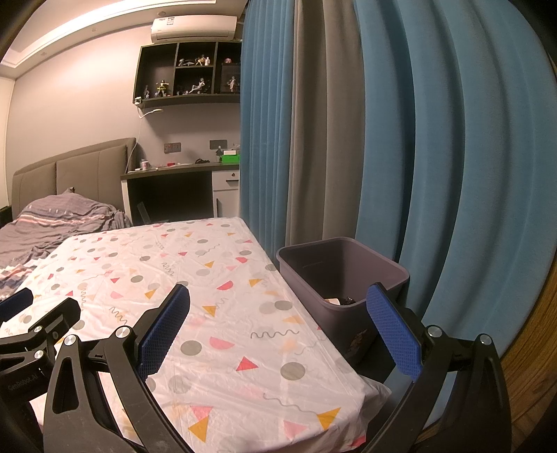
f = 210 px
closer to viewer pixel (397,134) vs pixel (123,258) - Pixel (397,134)
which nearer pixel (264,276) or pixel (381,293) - Pixel (381,293)
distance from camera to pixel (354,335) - 0.378 metres
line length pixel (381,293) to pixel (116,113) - 2.344 metres
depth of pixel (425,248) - 0.343 metres
